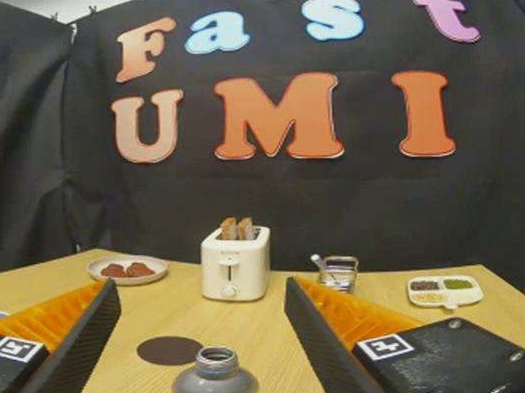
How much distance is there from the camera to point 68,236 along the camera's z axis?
1.079 metres

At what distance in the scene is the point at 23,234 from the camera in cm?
88.3

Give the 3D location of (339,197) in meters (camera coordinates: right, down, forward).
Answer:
(0.222, 0.006, 0.912)

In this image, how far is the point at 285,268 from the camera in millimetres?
969

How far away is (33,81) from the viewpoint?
92.7 cm

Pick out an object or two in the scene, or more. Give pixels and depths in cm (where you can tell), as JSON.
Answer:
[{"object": "bottle", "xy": [213, 392]}, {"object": "round plate", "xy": [128, 271], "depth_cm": 77.5}, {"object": "small metal holder", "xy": [338, 271], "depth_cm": 67.8}, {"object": "coaster", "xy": [169, 348], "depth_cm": 44.0}]

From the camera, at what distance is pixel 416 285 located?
0.649 metres

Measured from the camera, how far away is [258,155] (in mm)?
958

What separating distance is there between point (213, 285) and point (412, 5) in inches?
42.75

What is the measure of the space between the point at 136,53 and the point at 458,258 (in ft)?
4.417

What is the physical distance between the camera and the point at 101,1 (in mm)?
1214

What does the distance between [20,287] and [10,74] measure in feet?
2.853

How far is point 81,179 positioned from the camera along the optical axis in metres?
1.098

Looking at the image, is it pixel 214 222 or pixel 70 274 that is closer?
pixel 70 274

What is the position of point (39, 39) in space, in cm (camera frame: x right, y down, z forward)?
(-87.2, -73.1, 93.9)

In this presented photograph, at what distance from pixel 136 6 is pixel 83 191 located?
2.905 ft

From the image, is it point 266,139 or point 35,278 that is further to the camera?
point 266,139
